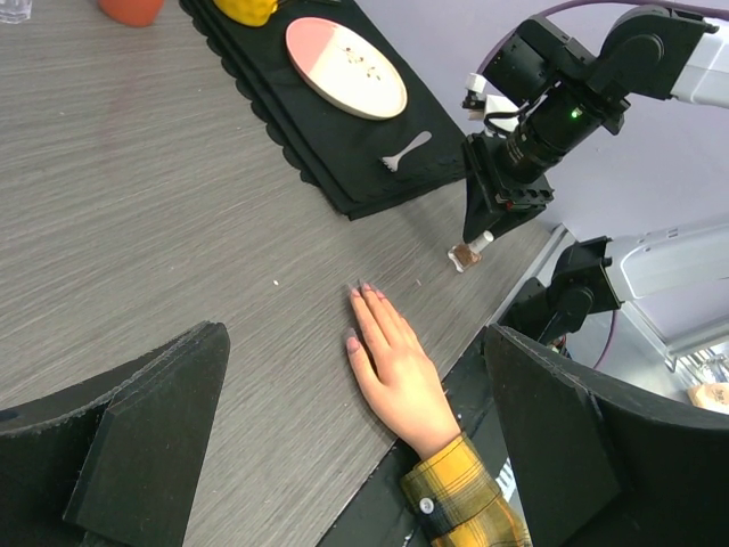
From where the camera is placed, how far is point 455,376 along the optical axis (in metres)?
0.499

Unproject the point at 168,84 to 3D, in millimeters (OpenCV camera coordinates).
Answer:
(-222, -214, 497)

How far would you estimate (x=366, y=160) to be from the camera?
60.0 cm

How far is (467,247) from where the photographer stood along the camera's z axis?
57.1 cm

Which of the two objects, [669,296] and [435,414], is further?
[669,296]

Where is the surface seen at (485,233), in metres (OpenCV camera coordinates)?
(0.147, -0.052, 0.547)

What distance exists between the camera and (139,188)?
0.415m

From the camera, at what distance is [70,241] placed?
0.359m

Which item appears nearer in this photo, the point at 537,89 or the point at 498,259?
the point at 537,89

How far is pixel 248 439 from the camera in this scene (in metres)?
0.353

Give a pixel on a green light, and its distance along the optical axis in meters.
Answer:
(574, 113), 0.408 meters

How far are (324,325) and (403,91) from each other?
465mm

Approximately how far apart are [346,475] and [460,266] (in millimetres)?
317

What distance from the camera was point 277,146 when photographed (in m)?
0.540

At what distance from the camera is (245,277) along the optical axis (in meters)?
0.425

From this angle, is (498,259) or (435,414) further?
(498,259)

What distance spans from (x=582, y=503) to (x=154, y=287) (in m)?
0.365

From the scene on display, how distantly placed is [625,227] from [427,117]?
1.289ft
